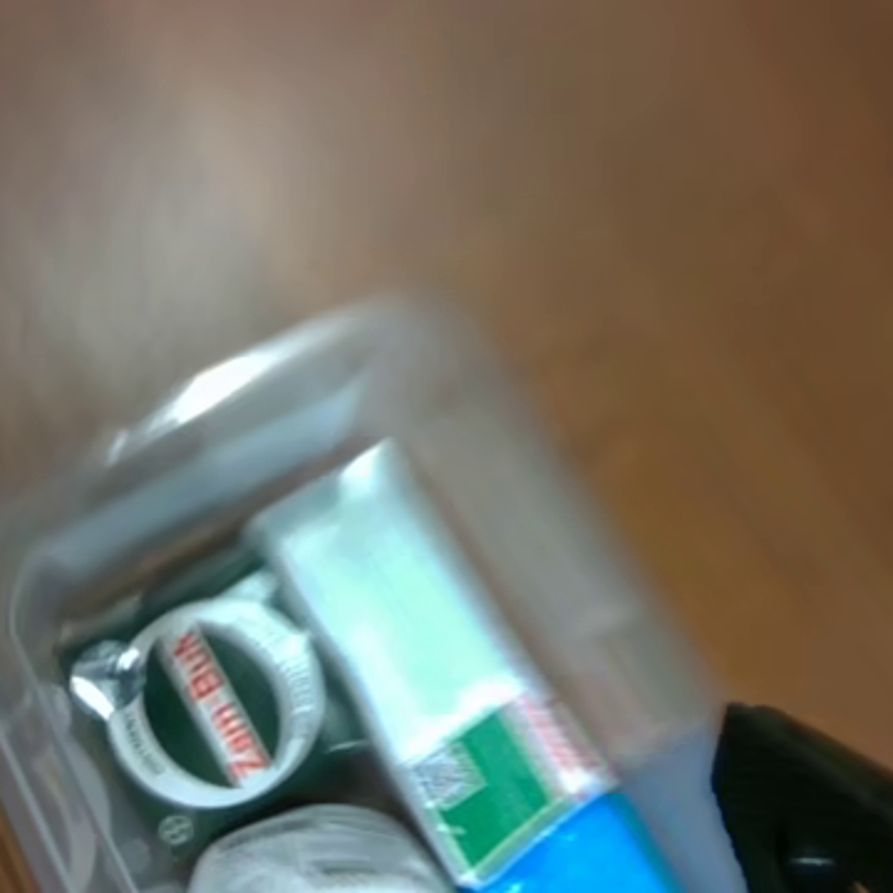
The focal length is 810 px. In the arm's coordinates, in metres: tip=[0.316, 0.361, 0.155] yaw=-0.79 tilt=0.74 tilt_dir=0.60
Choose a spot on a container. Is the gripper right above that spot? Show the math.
Container: at (13, 584)
Spot straight below the gripper: (277, 709)
Error right in the picture ≈ -0.085 m
Error up in the picture ≈ 0.038 m
Picture right, in the arm's axes = (cos(yaw), sin(yaw)) = (cos(-0.79), sin(-0.79)) = (0.704, -0.710)
Picture up, in the arm's axes = (-sin(yaw), cos(yaw)) = (0.710, 0.704)
Move = error right × picture right + error up × picture up = -0.085 × (0.704, -0.710) + 0.038 × (0.710, 0.704) = (-0.033, 0.087) m
New position = tip + move = (0.316, 0.361) + (-0.033, 0.087) = (0.283, 0.448) m
Length of the move = √((-0.033)² + 0.087²) = 0.093 m
Lined up (within 0.02 m)? 0.093 ≥ 0.02, so no
